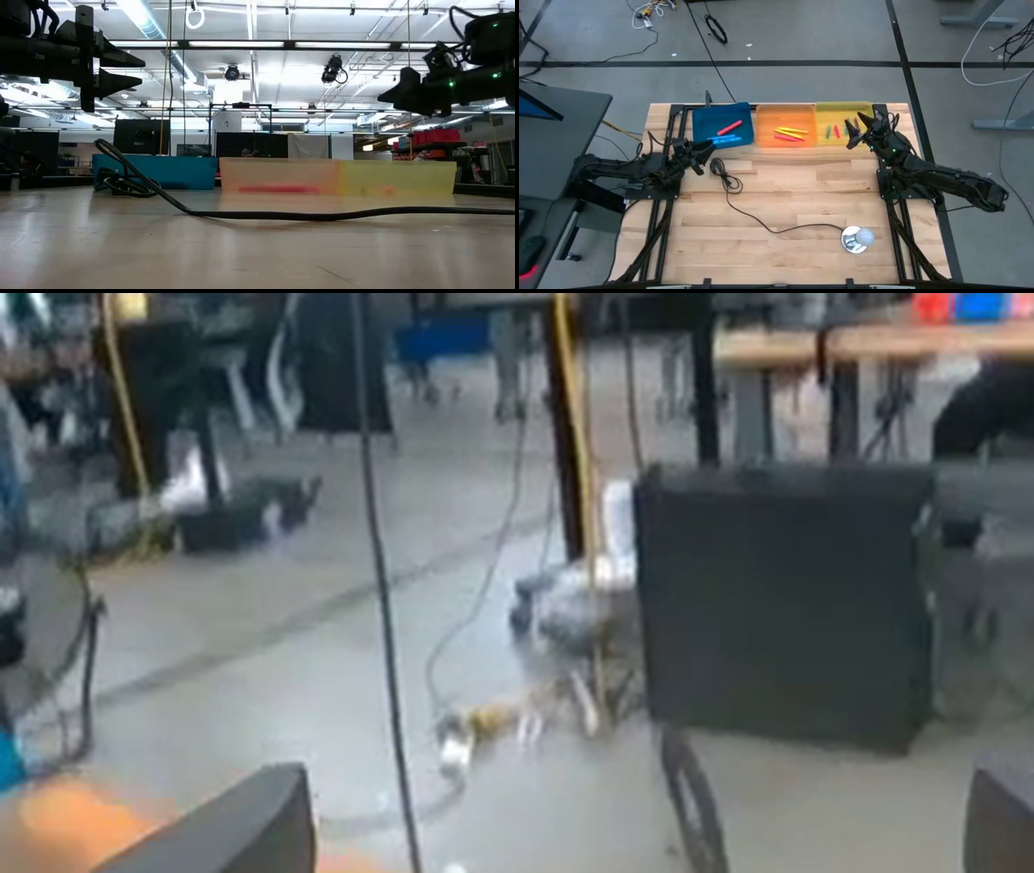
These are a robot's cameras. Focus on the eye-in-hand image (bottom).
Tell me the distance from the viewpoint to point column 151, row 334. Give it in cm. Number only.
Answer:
494
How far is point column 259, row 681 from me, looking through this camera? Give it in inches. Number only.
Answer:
132
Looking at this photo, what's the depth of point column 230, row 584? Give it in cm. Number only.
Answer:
439
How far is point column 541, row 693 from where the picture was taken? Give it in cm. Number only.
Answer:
303
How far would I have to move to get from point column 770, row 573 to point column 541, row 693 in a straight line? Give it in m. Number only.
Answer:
0.84
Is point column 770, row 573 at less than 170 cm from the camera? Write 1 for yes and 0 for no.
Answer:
0
